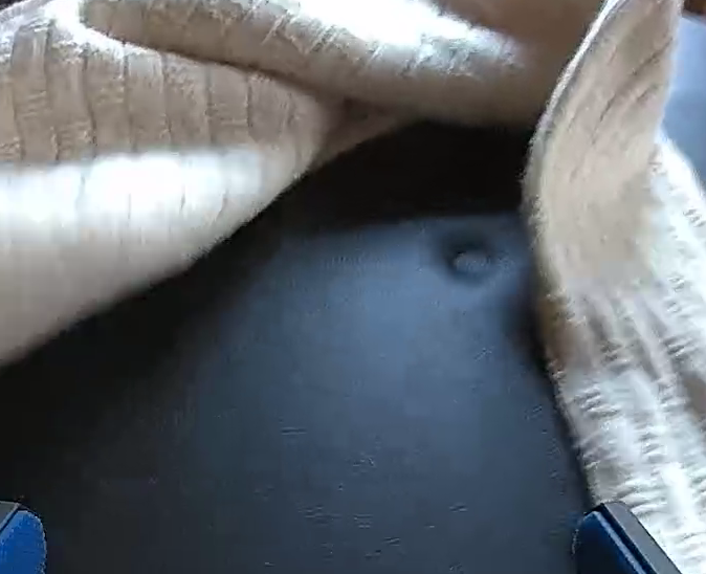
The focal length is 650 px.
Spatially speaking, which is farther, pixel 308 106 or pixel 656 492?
pixel 308 106

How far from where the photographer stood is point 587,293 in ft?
0.720

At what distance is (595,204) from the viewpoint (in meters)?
0.245

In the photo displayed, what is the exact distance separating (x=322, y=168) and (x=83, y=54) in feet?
0.369

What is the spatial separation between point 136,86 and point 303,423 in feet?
0.464

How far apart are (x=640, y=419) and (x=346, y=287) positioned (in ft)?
0.369

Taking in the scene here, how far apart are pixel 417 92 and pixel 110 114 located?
126 millimetres

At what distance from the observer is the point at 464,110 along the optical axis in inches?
10.86

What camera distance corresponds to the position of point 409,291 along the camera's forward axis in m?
0.234

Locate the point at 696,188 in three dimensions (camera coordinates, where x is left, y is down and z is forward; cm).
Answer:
(-15.8, -4.7, 26.5)

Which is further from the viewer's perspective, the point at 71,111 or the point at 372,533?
the point at 71,111

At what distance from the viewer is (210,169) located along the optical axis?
231mm

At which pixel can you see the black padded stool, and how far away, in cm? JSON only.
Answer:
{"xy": [315, 515], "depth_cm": 17.0}

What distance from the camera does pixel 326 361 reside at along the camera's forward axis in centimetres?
21.0

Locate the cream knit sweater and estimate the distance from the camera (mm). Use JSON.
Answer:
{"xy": [128, 147], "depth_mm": 229}

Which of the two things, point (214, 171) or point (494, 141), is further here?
point (494, 141)

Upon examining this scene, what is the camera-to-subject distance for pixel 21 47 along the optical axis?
0.219m

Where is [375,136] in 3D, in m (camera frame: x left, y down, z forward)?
(-0.011, -0.070, 0.295)

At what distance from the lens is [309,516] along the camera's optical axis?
0.170 meters
